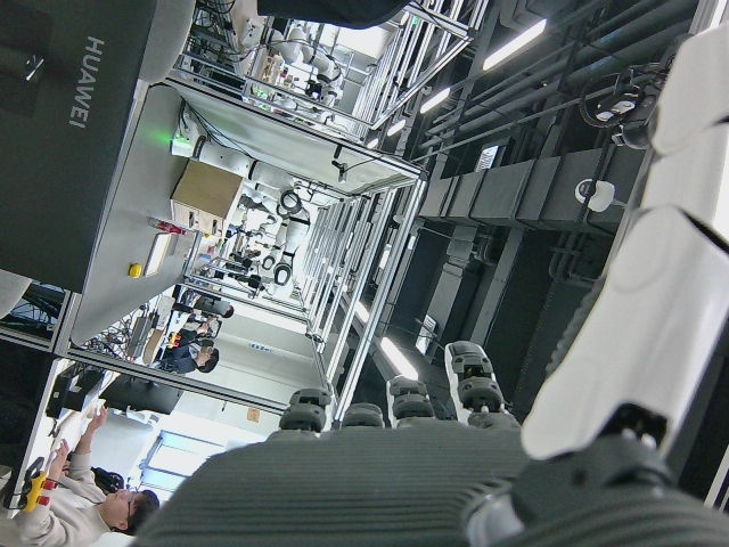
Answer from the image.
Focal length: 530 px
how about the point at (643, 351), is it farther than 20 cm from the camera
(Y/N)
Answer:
N.
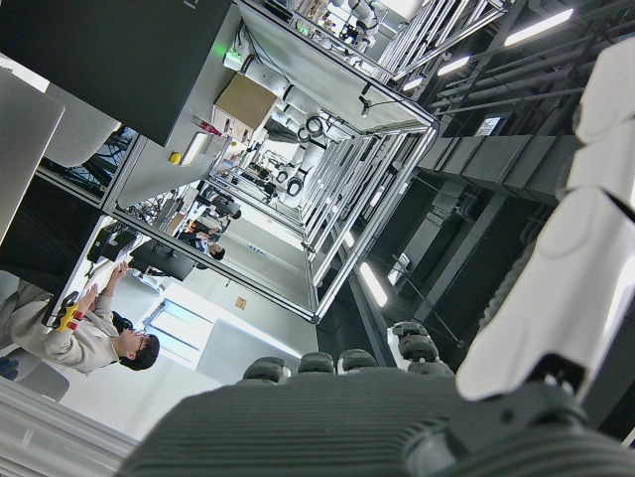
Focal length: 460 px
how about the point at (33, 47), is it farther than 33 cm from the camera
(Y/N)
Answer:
Y.
